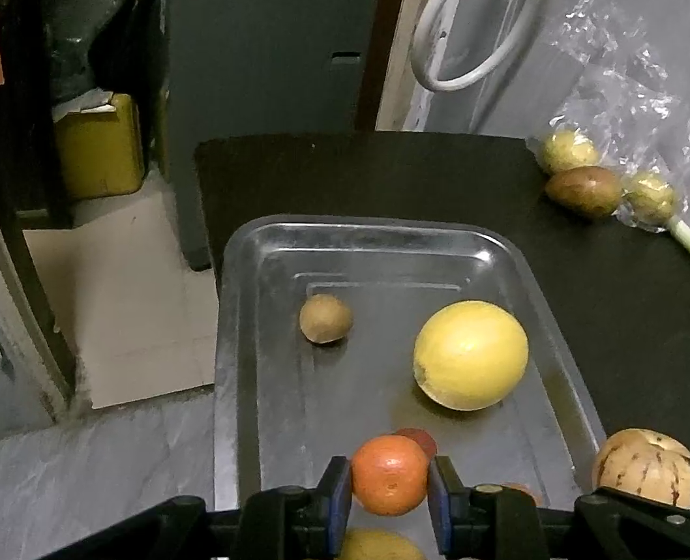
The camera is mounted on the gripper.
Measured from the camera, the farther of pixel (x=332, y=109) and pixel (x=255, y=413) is pixel (x=332, y=109).
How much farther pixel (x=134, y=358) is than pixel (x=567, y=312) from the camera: 792 millimetres.
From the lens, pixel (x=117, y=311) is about 1219 millimetres away.
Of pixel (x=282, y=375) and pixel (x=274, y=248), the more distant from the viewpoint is pixel (x=274, y=248).
